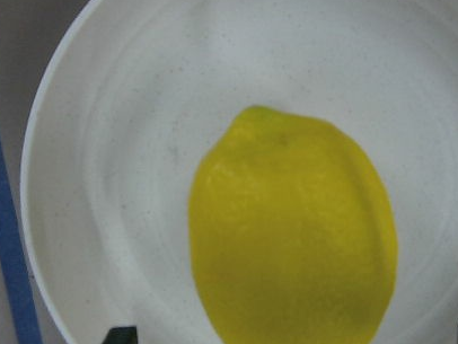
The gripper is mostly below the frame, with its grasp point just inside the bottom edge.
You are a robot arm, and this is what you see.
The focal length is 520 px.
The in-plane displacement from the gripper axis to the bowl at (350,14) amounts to 2.3 centimeters to the right and 10.2 centimeters up.
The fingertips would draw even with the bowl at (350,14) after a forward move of 4.5 centimeters.
